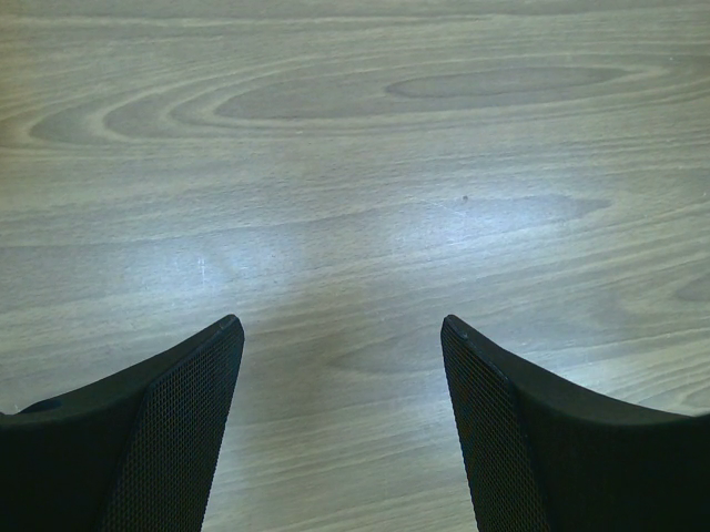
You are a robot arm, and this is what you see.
Question: how far away is the spot at pixel <316, 257> from the camera in this shot
Report lengths in cm. Digits only.
Answer: 23.7

Question: Which lies at a shorter distance from the camera: the spot at pixel <465, 387> or the spot at pixel <356, 284>?
Answer: spot at pixel <465, 387>

Question: What's the depth to the spot at pixel <472, 68> (cm)? Digits only.
Answer: 25.5

Question: If I'm looking through this camera, how far away is the spot at pixel <341, 375> (cm)? Digits only.
Answer: 23.6

Question: Depth reading at the spot at pixel <676, 202> (cm)? Digits only.
Answer: 27.1

